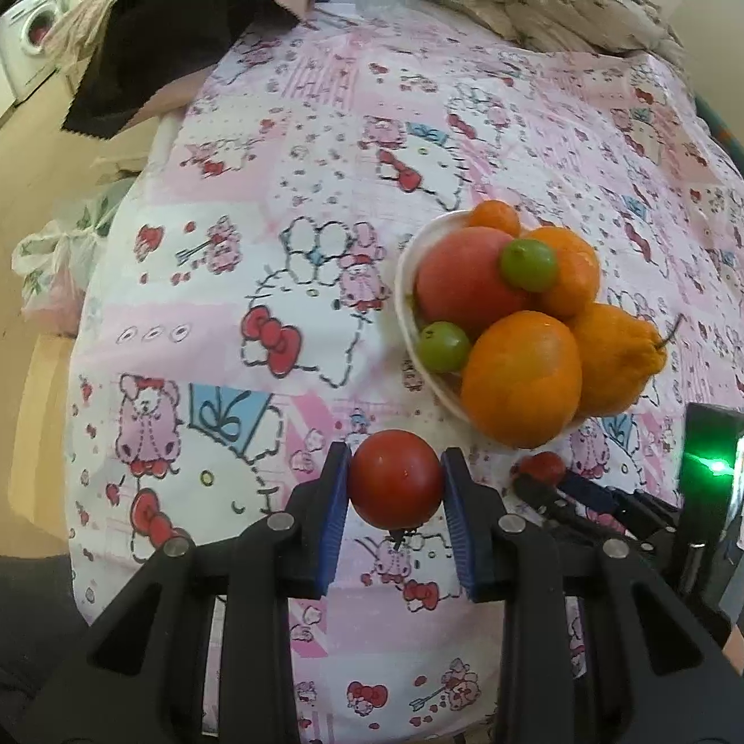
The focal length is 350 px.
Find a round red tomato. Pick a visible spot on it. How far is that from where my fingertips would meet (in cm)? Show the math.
Where the fingertips would meet: pixel (393, 458), depth ≈ 13.1 cm
Round red tomato: pixel (395, 478), depth ≈ 10.7 cm
Forward = object depth - fingertip depth = 10.7 - 13.1 = -2.4 cm
Right of the fingertips ≈ 0.1 cm
Down from the fingertips ≈ 0.1 cm
Distance = √(forward² + right² + down²) = √((-2.4)² + 0.1² + 0.1²) = 2.4 cm
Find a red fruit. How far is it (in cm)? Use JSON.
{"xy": [467, 281], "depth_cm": 20.9}
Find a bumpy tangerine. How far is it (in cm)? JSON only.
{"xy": [618, 358], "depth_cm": 18.9}
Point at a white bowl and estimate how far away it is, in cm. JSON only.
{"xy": [407, 298], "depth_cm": 23.6}
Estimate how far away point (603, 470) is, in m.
0.259
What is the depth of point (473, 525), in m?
0.081
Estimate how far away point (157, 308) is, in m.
0.201
